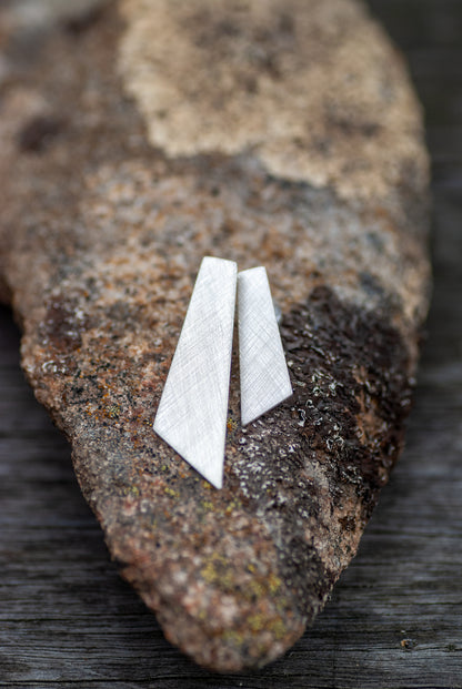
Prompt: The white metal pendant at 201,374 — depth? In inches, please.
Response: 5.7 in

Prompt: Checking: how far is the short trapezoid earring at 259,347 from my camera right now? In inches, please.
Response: 5.8 in

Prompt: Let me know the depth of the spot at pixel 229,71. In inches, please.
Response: 7.6 in

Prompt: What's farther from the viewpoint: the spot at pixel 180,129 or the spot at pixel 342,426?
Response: the spot at pixel 180,129

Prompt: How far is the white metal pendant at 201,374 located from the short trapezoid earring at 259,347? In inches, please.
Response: 0.5 in

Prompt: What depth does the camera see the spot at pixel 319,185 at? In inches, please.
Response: 7.0 in

